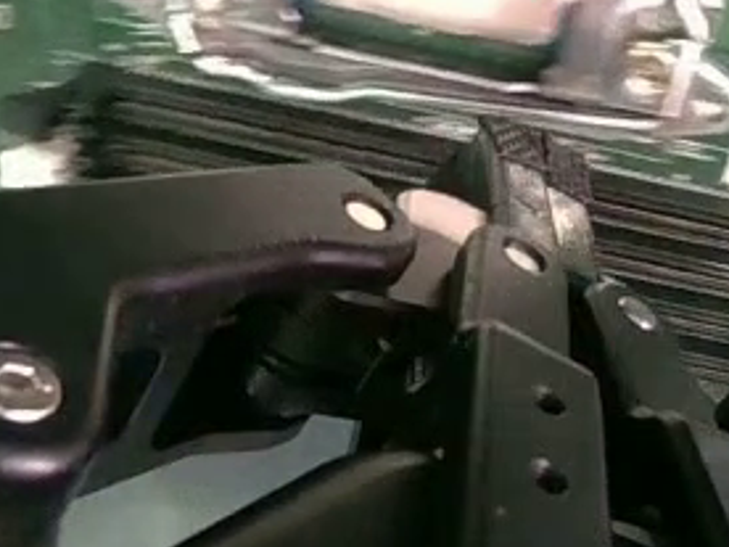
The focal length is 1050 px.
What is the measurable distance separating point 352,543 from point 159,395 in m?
0.03

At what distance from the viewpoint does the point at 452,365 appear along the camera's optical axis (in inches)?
3.85

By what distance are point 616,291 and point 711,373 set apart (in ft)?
0.25

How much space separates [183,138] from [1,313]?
0.361 ft

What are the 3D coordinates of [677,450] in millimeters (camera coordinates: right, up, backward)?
(29, -16, -96)

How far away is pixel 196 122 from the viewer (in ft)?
0.59

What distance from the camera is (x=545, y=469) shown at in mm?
83

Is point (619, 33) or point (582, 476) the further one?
point (619, 33)

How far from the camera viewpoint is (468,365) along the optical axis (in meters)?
0.09

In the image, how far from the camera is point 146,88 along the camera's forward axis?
17.9cm

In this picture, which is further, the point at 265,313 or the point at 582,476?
the point at 265,313

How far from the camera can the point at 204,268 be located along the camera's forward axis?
92mm

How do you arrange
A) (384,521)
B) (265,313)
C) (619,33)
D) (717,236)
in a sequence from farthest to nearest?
1. (717,236)
2. (619,33)
3. (265,313)
4. (384,521)

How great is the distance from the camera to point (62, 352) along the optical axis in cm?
7.6

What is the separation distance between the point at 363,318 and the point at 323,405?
0.034 ft

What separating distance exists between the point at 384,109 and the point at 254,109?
0.073ft

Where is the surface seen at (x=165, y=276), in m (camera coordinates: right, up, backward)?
(-0.016, 0.000, -0.088)

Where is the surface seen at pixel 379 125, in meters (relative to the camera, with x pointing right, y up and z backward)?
(0.003, 0.025, -0.175)

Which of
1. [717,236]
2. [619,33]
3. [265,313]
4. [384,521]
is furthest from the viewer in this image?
[717,236]

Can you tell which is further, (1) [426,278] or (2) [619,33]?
(2) [619,33]

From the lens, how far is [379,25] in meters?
0.16

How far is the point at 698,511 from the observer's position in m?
0.09
